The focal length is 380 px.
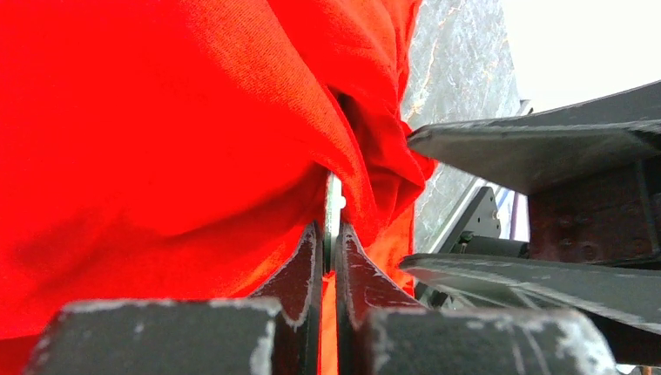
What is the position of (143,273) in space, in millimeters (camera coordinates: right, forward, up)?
(-74, 150, -34)

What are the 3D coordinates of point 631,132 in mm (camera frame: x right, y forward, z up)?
(104, 127, 19)

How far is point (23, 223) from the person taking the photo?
134 mm

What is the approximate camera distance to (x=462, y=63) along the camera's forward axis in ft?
1.264

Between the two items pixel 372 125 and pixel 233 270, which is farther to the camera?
pixel 372 125

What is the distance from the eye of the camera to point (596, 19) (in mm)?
445

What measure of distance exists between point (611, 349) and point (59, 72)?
0.717 feet

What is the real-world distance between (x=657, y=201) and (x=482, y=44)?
33.1 centimetres

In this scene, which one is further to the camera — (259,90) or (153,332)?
(259,90)

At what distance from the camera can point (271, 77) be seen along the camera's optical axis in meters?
0.126

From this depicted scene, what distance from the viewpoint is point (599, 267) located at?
11.7 centimetres

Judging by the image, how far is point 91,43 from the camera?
0.131 m

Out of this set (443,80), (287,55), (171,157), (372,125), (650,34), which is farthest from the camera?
(650,34)

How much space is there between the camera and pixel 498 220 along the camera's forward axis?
447 millimetres

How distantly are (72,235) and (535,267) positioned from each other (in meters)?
0.162

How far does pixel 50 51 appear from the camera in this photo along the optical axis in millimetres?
130

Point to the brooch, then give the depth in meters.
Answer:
[333, 204], 0.131 meters

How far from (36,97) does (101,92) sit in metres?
0.021
